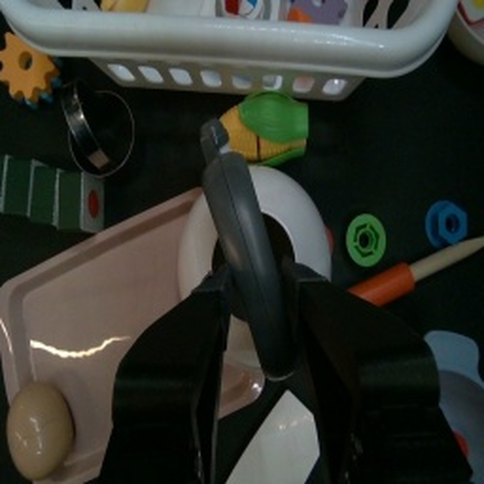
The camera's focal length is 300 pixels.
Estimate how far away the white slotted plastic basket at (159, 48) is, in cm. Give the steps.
Physical size: about 22.2 cm
Opposite edges: (40, 50), (433, 50)
Apparent size = 433 - 40 = 393 px
Distance = focal length * physical size / apparent size = 300 * 22.2 / 393 = 16.9 cm
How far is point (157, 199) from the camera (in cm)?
26.1
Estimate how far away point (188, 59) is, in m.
0.17
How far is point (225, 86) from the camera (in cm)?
24.1
